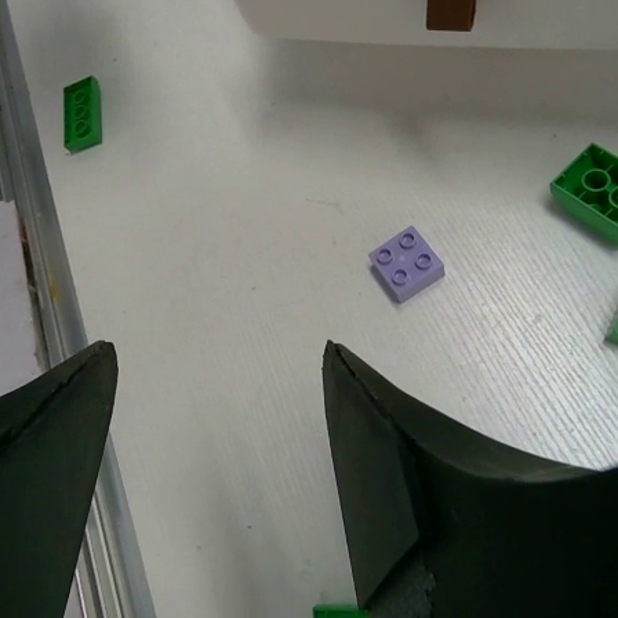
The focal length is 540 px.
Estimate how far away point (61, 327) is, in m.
0.427
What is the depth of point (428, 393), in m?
0.309
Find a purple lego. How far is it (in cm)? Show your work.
Pixel: (404, 260)
Opposite edges: (390, 239), (423, 287)
Span in the image = sqrt((423 - 390)^2 + (287 - 239)^2) = 58 px
Actual span: about 3.4 cm
Distance = focal length * actual span / span in the image = 540 * 3.4 / 58 = 31.7 cm
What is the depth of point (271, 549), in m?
0.317
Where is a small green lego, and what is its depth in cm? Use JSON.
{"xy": [83, 128], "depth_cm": 45.8}
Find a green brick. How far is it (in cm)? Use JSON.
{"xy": [610, 196], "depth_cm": 28.2}
